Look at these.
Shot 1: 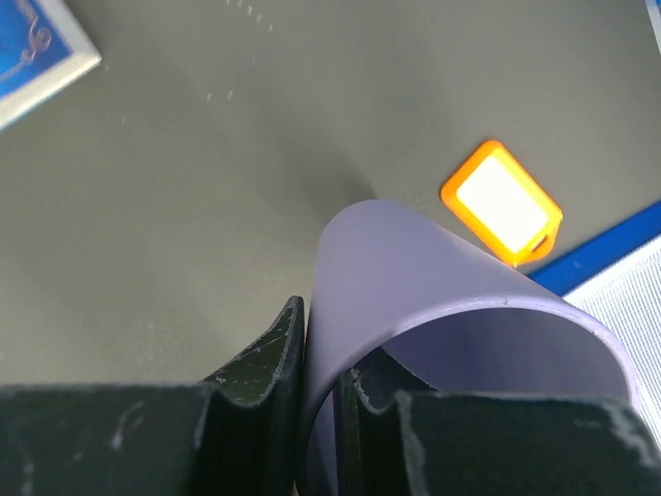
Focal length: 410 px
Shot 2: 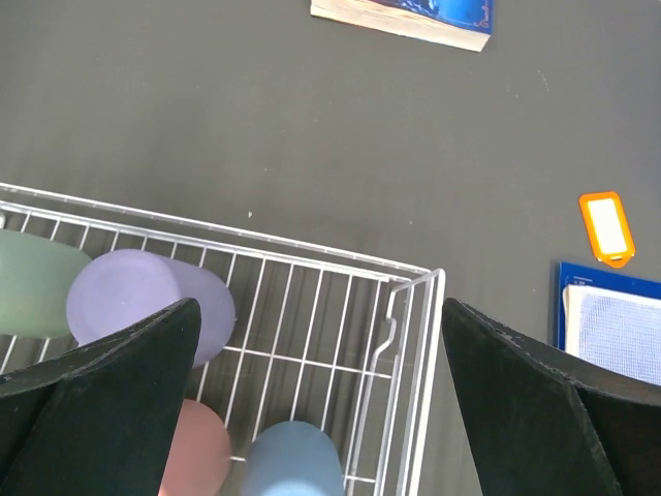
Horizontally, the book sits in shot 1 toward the left.
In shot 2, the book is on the right.
